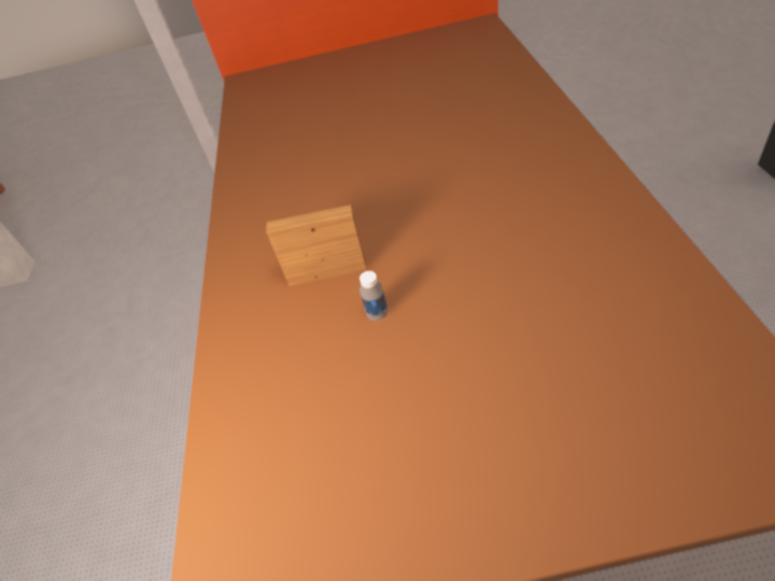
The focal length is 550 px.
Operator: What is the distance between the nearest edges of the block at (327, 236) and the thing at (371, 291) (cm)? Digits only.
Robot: 10.2
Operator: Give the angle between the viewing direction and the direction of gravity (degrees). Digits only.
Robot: 44
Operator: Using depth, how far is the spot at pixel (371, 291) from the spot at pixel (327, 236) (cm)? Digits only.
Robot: 16.1
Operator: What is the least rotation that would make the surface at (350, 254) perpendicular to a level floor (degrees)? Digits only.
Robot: 0
